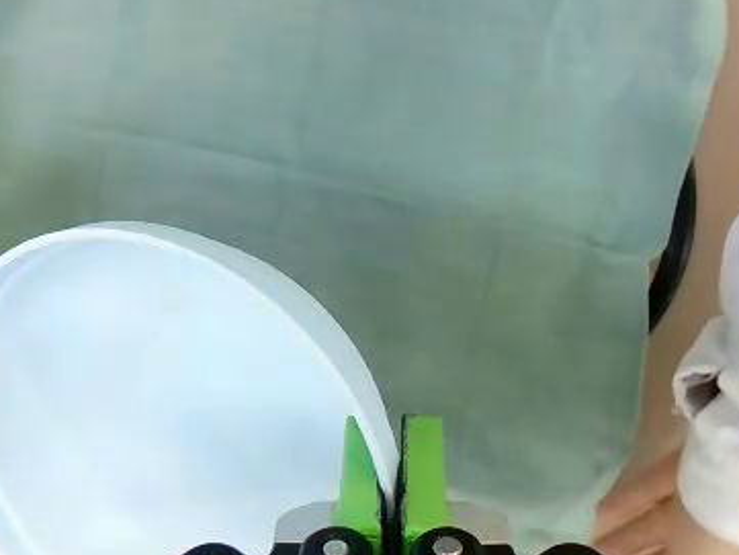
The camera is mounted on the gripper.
Operator: I want to know how far the light blue bowl at (x=134, y=412) is from the camera.
Robot: Roughly 16.9 cm from the viewpoint.
Operator: How far into the scene is the mat at (x=336, y=64), counting from the camera?
Robot: Roughly 36.4 cm.
Operator: What's the 3D distance the mat at (x=336, y=64) to the light blue bowl at (x=134, y=412)?
Robot: Somewhere around 24.2 cm.
Operator: Next, the distance between the point at (x=236, y=232) and the point at (x=387, y=248).
Robot: Just about 8.0 cm.
Operator: Please tell me the depth of the point at (x=387, y=273) as seen from the camera.
Robot: That's 37.6 cm.
